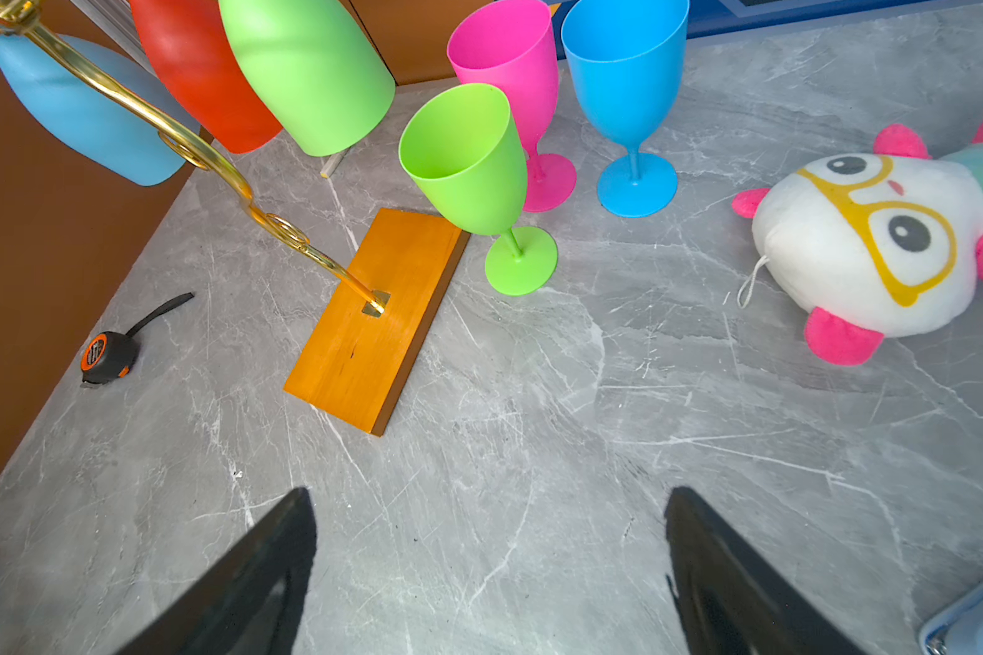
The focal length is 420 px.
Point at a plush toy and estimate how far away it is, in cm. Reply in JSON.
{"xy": [880, 231], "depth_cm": 24.7}
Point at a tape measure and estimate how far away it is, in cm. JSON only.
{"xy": [110, 354], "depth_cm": 52.5}
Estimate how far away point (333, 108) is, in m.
0.273
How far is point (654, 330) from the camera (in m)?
0.343
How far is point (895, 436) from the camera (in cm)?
26.2
